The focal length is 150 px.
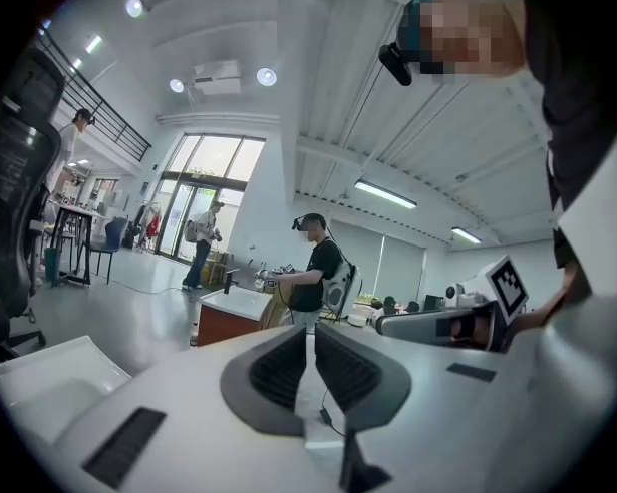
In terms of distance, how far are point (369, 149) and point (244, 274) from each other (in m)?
3.462

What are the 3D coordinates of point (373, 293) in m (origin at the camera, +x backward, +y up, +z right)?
(-4.116, -1.373, 1.916)

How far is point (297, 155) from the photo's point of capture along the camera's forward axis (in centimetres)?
221.3

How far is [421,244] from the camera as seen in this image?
4178mm

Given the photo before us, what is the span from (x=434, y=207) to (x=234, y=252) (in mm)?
4669

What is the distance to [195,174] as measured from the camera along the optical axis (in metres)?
3.884

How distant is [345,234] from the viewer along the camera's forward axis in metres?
4.123

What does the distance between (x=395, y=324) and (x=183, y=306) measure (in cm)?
221.1

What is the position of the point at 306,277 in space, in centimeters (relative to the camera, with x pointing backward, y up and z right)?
(-98.9, -20.4, -1.3)

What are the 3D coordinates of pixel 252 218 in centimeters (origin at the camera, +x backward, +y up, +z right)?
(-360.3, 69.0, -139.8)

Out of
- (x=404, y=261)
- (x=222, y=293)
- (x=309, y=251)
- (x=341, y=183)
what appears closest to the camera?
(x=222, y=293)

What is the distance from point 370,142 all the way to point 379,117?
16.95 inches

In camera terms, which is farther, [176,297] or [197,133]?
[197,133]

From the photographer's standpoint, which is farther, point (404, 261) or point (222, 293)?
point (404, 261)

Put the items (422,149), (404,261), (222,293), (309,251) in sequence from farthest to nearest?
(404,261) → (309,251) → (422,149) → (222,293)

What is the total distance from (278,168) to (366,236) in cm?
317.4

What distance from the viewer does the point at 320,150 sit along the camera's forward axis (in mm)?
1950

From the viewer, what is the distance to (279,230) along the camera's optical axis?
363.3 centimetres

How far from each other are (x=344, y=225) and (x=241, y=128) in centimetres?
458.5

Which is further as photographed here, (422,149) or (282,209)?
(282,209)

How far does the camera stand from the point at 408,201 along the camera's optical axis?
2.288 meters

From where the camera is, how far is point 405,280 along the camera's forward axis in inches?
165.41

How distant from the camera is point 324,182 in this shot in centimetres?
313.8
